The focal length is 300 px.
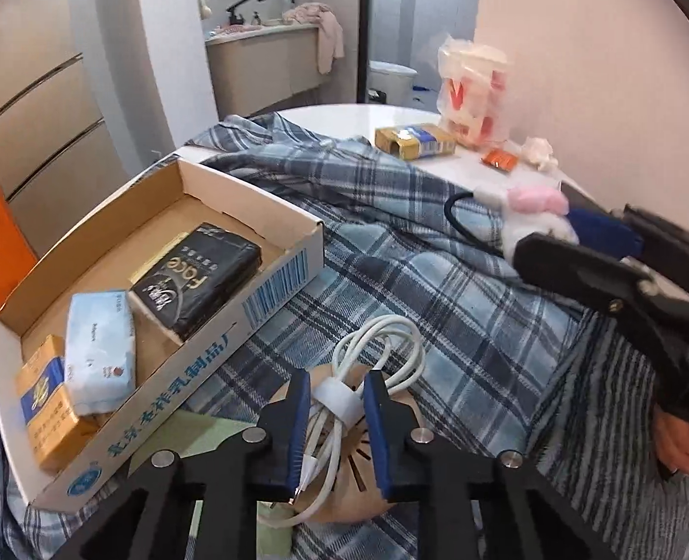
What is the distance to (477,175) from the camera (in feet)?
1.01

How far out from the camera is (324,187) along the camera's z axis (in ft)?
0.78

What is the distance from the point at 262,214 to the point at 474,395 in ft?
0.60

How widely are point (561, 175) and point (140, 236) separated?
0.53 metres

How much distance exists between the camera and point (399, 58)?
2594mm

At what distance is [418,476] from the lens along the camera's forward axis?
6.5cm

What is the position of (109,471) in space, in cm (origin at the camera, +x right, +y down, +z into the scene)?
(-12.7, 10.1, 10.0)

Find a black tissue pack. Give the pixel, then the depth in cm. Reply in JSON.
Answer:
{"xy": [197, 278], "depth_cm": 13.8}

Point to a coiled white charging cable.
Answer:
(374, 361)

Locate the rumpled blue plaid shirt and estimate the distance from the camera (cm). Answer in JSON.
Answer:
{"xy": [408, 278], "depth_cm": 19.4}

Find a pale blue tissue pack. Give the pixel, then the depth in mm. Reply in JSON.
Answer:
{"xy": [99, 356], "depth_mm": 124}

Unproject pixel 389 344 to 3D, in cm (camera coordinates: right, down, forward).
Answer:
(2.5, 3.5, 16.4)

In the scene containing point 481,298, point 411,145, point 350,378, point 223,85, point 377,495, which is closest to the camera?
point 377,495

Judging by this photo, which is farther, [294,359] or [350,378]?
[294,359]

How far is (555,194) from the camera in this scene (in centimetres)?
9.7

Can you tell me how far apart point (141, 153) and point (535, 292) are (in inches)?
64.43

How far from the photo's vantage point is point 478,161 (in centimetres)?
33.1

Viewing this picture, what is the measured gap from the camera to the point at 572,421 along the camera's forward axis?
113 mm

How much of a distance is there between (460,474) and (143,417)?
14.0 centimetres

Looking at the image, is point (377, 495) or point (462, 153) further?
point (462, 153)

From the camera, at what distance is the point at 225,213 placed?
0.804 ft
